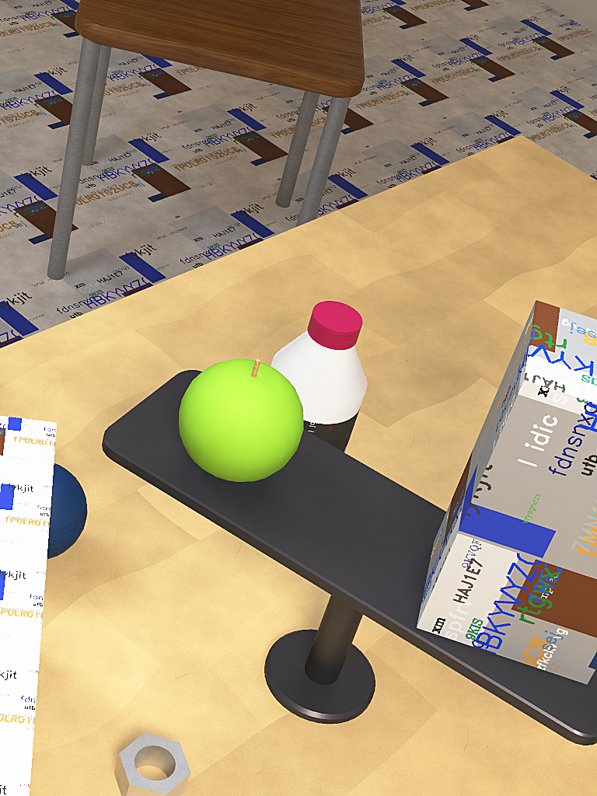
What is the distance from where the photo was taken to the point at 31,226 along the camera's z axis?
241.3 centimetres

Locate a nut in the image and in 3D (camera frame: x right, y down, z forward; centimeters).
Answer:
[155,757], at (-7.2, 18.2, 70.9)

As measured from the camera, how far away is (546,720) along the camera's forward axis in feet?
2.125

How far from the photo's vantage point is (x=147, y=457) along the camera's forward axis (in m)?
0.716

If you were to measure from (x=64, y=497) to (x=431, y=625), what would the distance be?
228mm

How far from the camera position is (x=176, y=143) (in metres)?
2.751

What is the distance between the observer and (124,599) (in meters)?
0.795

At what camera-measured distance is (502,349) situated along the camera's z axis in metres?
1.081

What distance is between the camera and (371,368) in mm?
1021

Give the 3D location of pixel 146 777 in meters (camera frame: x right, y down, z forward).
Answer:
(-0.077, 0.192, 0.707)

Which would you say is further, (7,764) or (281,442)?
(281,442)

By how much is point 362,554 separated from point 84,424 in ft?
0.891

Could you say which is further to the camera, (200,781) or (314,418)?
(314,418)

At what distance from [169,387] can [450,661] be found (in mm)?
218

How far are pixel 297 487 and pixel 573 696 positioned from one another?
174 millimetres

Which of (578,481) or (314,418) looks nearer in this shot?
(578,481)

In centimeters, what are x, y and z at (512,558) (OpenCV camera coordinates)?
(9.7, 7.2, 63.0)

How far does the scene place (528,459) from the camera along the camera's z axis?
0.596 metres
